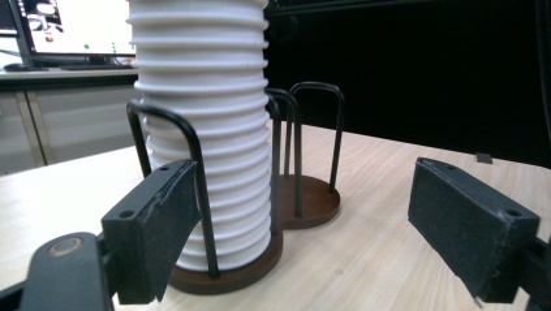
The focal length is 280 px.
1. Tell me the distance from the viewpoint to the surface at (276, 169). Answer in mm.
About 226 millimeters
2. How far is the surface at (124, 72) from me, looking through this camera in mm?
About 1371 millimeters
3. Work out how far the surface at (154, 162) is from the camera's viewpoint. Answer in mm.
About 187 millimeters
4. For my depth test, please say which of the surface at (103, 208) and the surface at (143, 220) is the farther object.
The surface at (103, 208)
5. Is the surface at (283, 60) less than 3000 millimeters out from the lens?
Yes
